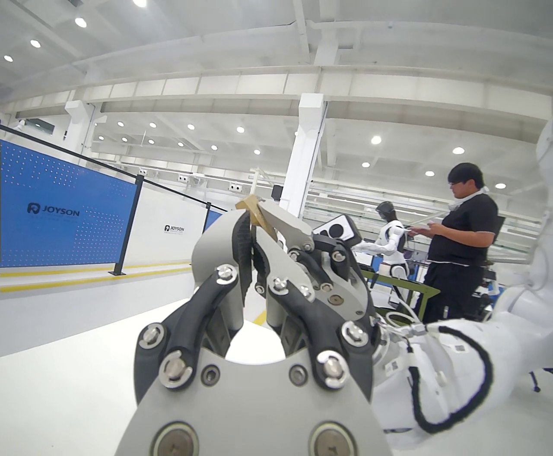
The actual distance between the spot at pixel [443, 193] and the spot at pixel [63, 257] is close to 7.95 m.
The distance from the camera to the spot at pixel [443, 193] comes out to 5.57 m.
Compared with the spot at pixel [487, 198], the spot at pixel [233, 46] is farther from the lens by 2.82 m.
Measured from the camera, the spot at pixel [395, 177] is 5.91 m away.
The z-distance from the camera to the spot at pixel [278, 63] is 4.19 m.
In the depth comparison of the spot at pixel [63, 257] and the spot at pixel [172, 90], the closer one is the spot at pixel [63, 257].
